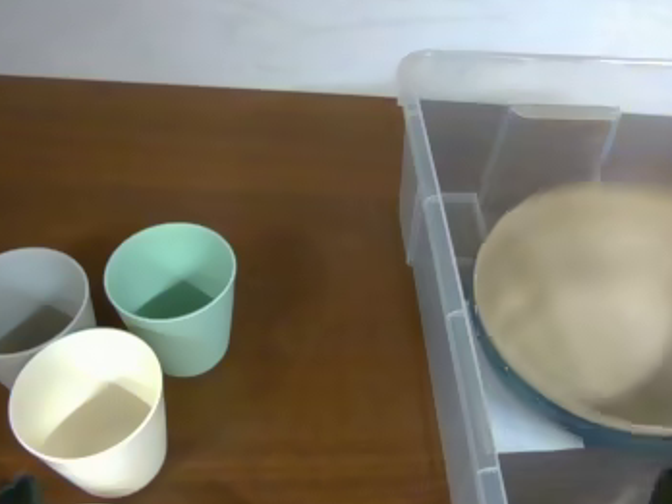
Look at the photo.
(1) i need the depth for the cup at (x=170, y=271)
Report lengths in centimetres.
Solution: 41.9cm
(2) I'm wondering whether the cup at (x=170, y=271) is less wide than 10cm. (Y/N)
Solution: Y
